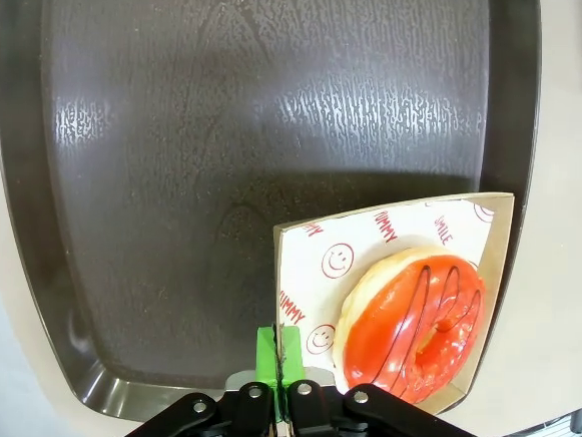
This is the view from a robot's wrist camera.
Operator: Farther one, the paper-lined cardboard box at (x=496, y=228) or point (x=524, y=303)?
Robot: point (x=524, y=303)
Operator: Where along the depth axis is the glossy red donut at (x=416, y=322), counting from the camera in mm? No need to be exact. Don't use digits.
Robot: one hundred fifty-six millimetres
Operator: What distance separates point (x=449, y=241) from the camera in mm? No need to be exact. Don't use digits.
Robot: one hundred seventy millimetres
